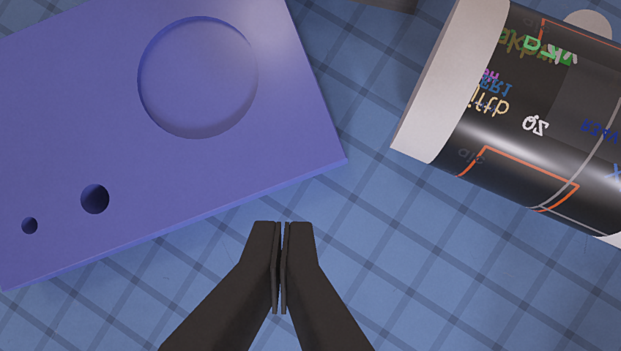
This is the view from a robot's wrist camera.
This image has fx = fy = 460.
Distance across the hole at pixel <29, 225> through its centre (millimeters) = 7
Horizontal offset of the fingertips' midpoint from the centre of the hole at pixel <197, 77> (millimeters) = 73
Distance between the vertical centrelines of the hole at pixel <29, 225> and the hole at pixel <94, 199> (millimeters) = 29
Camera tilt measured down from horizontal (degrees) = 84
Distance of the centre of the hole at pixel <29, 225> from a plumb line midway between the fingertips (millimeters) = 110
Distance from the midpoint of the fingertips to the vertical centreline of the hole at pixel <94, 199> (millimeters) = 83
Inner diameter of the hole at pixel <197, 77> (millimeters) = 49
